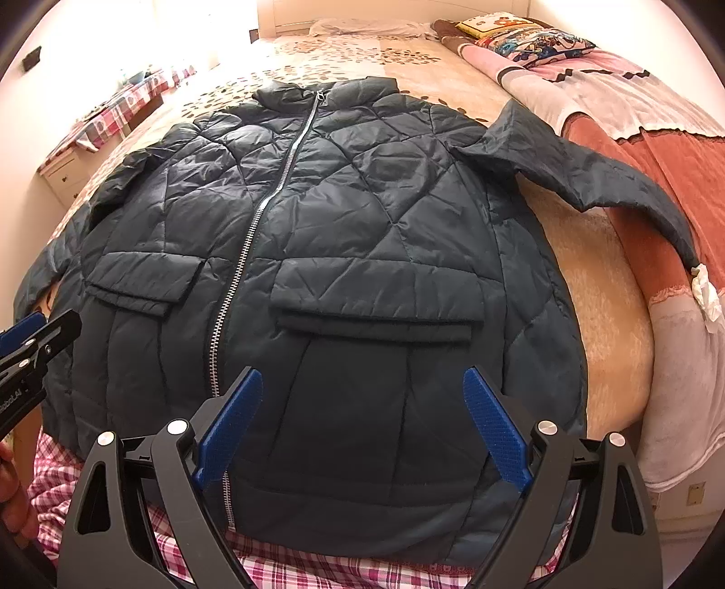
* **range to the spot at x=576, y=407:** 135 mm
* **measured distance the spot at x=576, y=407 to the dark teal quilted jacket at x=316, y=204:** 246 mm
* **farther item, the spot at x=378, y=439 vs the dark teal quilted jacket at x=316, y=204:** The dark teal quilted jacket at x=316, y=204
